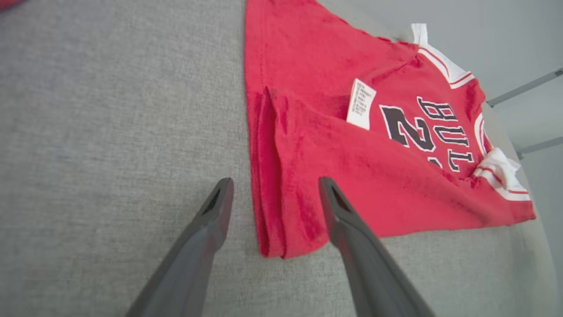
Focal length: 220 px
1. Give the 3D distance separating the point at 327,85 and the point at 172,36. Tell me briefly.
That's roughly 11.9 centimeters.
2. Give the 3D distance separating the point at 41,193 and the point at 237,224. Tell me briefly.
That's roughly 8.8 centimeters.
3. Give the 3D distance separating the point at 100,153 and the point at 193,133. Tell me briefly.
That's roughly 4.5 centimeters.
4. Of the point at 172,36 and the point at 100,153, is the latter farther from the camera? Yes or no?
no
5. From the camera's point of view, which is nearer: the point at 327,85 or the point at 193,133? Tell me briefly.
The point at 193,133 is nearer the lens.
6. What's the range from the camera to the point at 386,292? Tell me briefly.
About 5.6 centimeters from the camera.
